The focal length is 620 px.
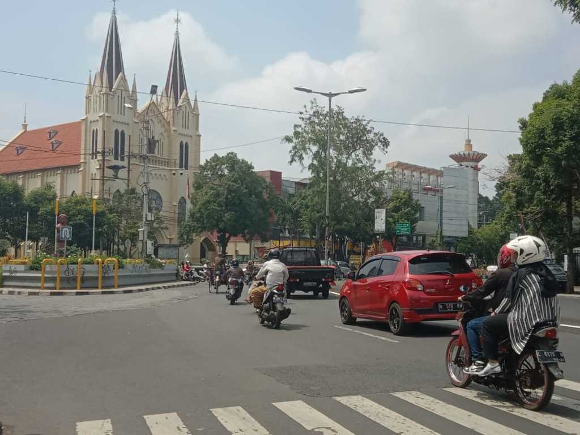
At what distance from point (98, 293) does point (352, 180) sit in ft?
93.7

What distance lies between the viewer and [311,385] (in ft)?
23.0

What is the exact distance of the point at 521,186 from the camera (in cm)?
2852

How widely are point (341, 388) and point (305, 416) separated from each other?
49.5 inches

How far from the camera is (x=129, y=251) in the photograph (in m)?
62.3

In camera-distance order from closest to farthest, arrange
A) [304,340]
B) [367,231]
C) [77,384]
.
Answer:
1. [77,384]
2. [304,340]
3. [367,231]

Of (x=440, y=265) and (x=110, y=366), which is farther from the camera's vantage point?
(x=440, y=265)

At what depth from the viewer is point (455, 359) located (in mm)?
7023

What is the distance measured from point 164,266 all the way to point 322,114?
21354 millimetres

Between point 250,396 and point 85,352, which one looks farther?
point 85,352

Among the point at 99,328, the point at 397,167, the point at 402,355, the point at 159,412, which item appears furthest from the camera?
the point at 397,167

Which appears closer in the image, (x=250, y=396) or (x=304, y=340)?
(x=250, y=396)

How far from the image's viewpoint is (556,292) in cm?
583

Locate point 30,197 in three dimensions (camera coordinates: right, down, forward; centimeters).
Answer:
(-2999, -233, 7150)

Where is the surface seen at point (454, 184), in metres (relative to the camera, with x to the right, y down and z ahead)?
(10.50, -2.08, 39.41)

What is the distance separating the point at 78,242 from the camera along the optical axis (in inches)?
2574

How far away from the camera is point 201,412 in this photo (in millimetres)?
5906

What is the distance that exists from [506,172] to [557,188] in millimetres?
5432

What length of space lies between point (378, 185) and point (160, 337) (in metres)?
42.2

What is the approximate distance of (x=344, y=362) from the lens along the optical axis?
28.0 feet

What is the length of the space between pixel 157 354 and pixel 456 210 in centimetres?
3483

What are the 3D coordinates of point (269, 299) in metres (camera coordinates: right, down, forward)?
(-0.44, 1.74, 13.08)

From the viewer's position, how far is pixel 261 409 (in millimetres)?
5973
